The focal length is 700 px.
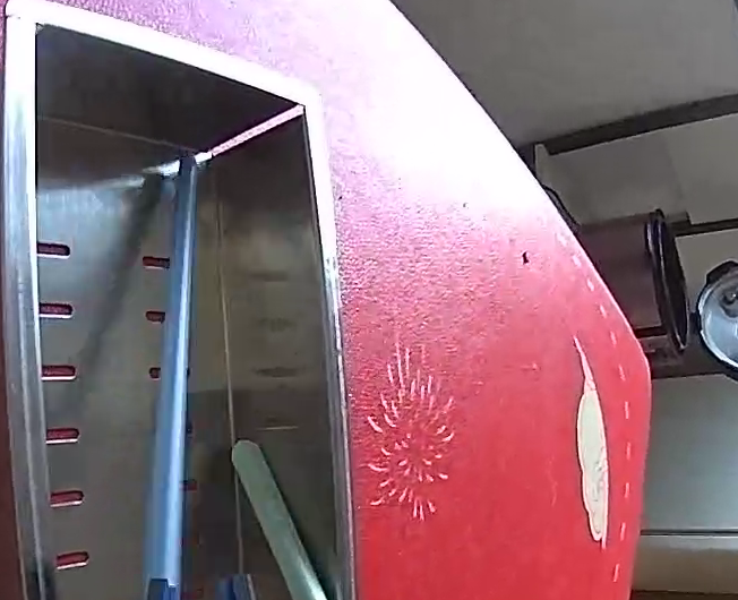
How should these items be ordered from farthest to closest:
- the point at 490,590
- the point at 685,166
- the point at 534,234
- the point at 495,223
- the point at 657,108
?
1. the point at 685,166
2. the point at 657,108
3. the point at 534,234
4. the point at 495,223
5. the point at 490,590

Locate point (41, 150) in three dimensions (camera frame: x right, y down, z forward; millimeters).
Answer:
(-84, -43, 168)

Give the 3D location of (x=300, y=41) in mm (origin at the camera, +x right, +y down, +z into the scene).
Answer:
(-23, -107, 273)

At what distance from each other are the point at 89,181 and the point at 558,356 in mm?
319

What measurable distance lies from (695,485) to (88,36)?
1800 mm

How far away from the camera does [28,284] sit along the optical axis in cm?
11.9

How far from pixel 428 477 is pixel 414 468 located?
12 millimetres

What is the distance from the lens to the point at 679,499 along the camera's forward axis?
161.9cm

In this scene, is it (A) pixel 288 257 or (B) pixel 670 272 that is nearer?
(A) pixel 288 257

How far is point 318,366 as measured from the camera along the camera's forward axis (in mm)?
188

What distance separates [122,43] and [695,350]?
1909 millimetres

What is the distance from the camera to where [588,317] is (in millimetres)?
483

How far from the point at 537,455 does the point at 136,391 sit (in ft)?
0.864

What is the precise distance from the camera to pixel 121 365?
0.586ft

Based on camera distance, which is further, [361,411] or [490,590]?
[490,590]

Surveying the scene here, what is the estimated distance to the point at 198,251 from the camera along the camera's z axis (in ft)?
0.674

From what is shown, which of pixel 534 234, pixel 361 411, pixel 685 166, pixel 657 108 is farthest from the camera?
pixel 685 166

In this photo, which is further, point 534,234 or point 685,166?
point 685,166

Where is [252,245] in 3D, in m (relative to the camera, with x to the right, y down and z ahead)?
(-0.034, -0.016, 0.205)

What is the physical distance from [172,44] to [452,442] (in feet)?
0.690

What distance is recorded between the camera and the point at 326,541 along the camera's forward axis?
0.590 feet

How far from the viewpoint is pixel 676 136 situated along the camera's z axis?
4.249ft

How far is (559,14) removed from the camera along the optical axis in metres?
1.121
